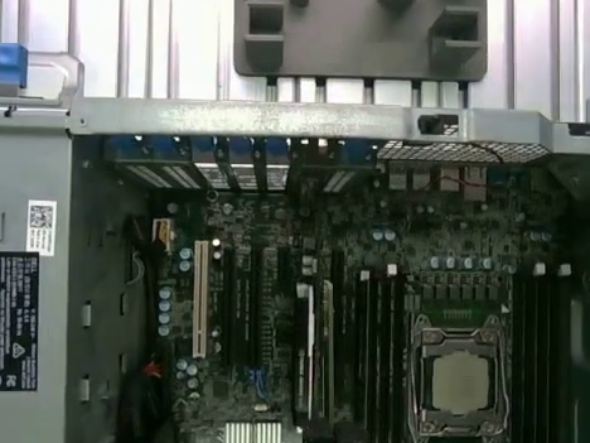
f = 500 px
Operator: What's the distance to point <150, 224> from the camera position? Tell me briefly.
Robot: About 36.3 cm.
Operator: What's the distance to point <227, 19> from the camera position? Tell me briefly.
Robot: About 41.6 cm.
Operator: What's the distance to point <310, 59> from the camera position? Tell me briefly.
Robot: About 41.1 cm.
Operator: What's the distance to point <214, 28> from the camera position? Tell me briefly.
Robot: About 41.5 cm.
